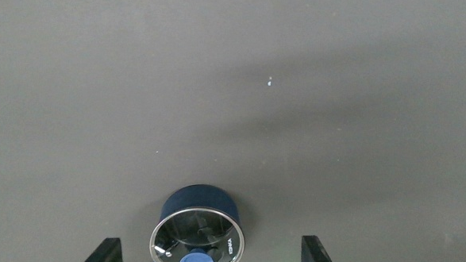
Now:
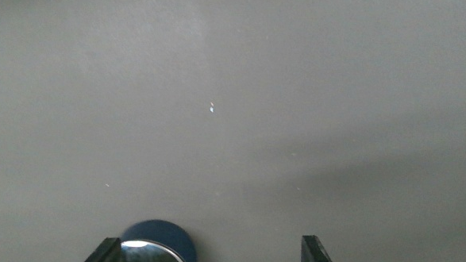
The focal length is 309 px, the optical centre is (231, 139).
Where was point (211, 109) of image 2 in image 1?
[269, 83]
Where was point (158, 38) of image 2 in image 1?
[223, 5]
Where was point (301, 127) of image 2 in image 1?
[351, 105]
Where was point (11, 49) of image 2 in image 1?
[57, 4]
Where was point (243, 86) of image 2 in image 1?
[303, 62]
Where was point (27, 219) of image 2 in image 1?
[71, 182]
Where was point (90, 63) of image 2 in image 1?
[146, 27]
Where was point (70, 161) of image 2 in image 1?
[119, 127]
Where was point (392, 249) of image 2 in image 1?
[407, 212]
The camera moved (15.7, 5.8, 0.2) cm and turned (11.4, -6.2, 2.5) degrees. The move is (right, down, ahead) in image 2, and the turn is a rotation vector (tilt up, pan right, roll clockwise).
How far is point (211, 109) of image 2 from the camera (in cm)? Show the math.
In image 1: (269, 83)
Lens distortion: small
Without the rotation = (269, 83) rotated by (-11.4, 6.2, -2.5) degrees = (302, 142)
Parallax in x = 302 - 211 = 91 px
Pixels from centre = 302 - 231 = 71 px
Depth = (focal length * move right - pixels from centre * move ahead) / parallax = (309 * 15.7 - 71 * 0.2) / 91 = (4851.3 - 14.2) / 91 = 4837.1 / 91 = 53.2 cm
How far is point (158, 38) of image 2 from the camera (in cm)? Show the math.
In image 1: (223, 5)
Lens distortion: small
Without the rotation = (223, 5) rotated by (-11.4, 6.2, -2.5) degrees = (252, 73)
Parallax in x = 252 - 158 = 94 px
Pixels from centre = 252 - 231 = 21 px
Depth = (focal length * move right - pixels from centre * move ahead) / parallax = (309 * 15.7 - 21 * 0.2) / 94 = (4851.3 - 4.2) / 94 = 4847.1 / 94 = 51.6 cm
